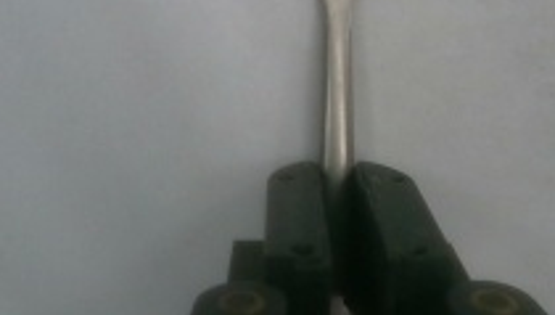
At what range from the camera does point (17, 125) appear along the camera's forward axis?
0.108 metres

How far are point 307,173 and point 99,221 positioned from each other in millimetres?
44

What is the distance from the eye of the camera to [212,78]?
0.349 ft

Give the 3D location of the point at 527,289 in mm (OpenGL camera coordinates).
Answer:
(50, -27, -113)

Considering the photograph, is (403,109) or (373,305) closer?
(373,305)

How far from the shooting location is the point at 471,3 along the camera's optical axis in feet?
0.342

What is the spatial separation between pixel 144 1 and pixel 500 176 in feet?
0.243

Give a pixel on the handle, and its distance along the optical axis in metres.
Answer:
(336, 117), 0.100 metres

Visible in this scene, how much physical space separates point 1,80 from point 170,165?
0.034 metres

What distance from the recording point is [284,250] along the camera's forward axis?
2.88 inches

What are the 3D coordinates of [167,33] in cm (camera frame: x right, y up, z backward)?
(-2.0, 2.2, -10.5)

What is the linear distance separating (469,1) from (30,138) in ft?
0.279

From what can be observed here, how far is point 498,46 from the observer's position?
106 millimetres

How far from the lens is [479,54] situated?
106 millimetres

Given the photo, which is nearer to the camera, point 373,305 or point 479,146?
point 373,305

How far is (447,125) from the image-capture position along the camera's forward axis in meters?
0.108

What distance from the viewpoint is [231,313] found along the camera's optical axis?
65 millimetres
